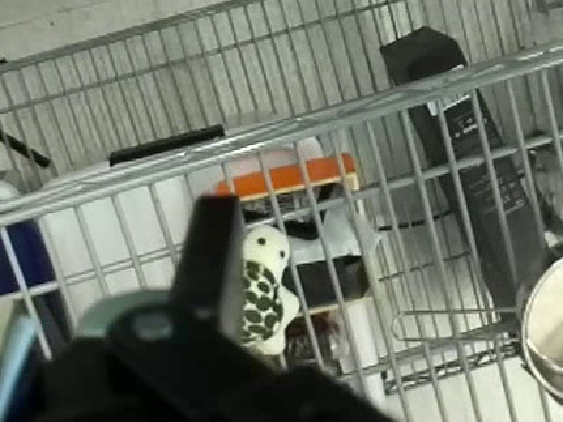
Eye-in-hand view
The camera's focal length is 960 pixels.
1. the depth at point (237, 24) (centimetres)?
120.9 centimetres
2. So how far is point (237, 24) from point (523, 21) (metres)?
0.371 metres
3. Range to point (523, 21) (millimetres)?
1218 millimetres
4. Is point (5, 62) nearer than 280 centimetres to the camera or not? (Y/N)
Y
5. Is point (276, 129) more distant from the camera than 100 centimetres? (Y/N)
N
